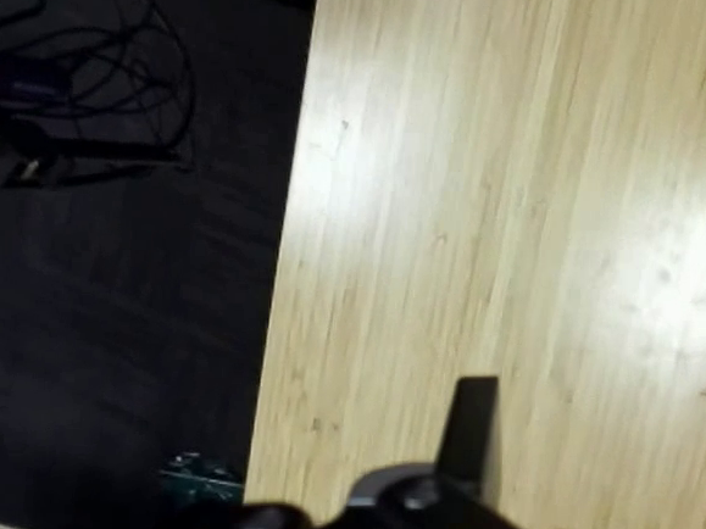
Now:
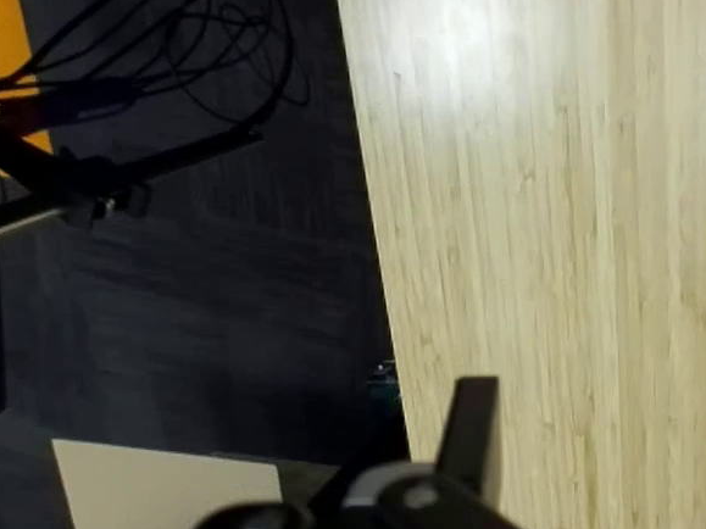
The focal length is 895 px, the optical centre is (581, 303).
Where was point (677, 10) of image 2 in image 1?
[603, 126]
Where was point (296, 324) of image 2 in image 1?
[98, 395]
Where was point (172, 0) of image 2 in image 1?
[77, 46]
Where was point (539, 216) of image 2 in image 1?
[441, 275]
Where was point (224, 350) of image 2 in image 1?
[5, 408]
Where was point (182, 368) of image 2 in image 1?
out of view
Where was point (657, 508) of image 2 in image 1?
out of view
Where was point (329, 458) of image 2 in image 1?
out of view
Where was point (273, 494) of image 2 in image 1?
out of view
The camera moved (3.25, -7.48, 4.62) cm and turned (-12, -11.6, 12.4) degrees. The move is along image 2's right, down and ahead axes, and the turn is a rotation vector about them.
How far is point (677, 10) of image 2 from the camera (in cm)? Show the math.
In image 1: (603, 126)
Lens distortion: small
Without the rotation = (603, 126) rotated by (12, 11.6, -12.4) degrees = (731, -107)
Shift in y = -107 - 10 = -117 px
Pixels from centre = -107 - 303 = -410 px
Depth = (focal length × move down - pixels from centre × move ahead) / shift = (895 × (-7.48) - (-410) × 4.62) / (-117) = (-6694.6 - (-1894.2)) / (-117) = -4800.4 / (-117) = 41.0 cm
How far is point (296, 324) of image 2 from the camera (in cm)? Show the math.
In image 1: (98, 395)
Lens distortion: small
Without the rotation = (98, 395) rotated by (12, 11.6, -12.4) degrees = (322, 282)
Shift in y = 282 - 324 = -42 px
Pixels from centre = 282 - 303 = -21 px
Depth = (focal length × move down - pixels from centre × move ahead) / shift = (895 × (-7.48) - (-21) × 4.62) / (-42) = (-6694.6 - (-97.02)) / (-42) = -6597.58 / (-42) = 157.1 cm
